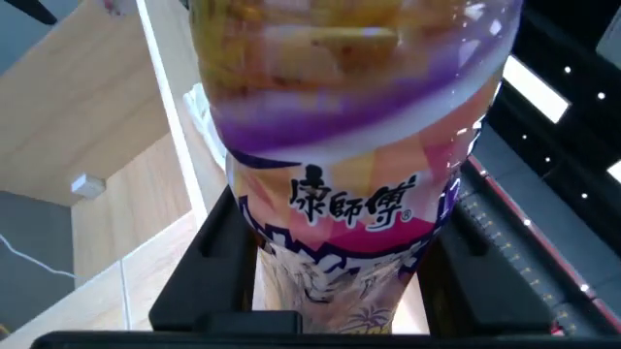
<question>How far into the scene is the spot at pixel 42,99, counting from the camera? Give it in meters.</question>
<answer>1.013 m</answer>
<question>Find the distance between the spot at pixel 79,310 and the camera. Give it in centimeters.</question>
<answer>41.5 cm</answer>
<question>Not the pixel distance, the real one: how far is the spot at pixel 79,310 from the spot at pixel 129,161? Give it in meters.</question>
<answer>1.056 m</answer>
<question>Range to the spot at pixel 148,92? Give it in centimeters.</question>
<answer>113.8 cm</answer>
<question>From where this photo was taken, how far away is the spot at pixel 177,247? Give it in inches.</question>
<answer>14.4 in</answer>
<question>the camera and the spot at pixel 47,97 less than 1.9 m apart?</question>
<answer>yes</answer>
